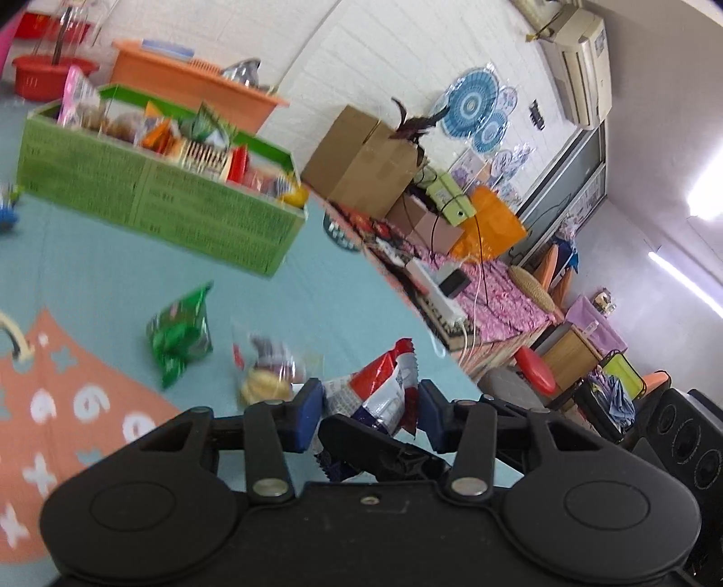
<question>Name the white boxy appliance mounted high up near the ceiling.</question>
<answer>an air conditioner</answer>
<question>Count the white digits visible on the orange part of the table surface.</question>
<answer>three</answer>
<question>Distance of pixel (529, 192) from the lens, in millimeters? Just the number.</question>
<answer>1810</answer>
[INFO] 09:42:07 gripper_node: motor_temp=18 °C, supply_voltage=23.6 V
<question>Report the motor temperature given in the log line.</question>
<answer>18 °C</answer>
<question>Okay, the teal tablecloth seen at (113, 289) versus pixel (417, 94): which one's closer to the camera?</question>
<answer>teal tablecloth seen at (113, 289)</answer>
<question>Order pixel (385, 286) and pixel (434, 130) by distance to the camera: which is closest?</question>
<answer>pixel (385, 286)</answer>
<question>Tell me which of pixel (563, 150) and pixel (529, 400) is more distant from the lens.</question>
<answer>pixel (563, 150)</answer>
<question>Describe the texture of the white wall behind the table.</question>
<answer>painted brick</answer>
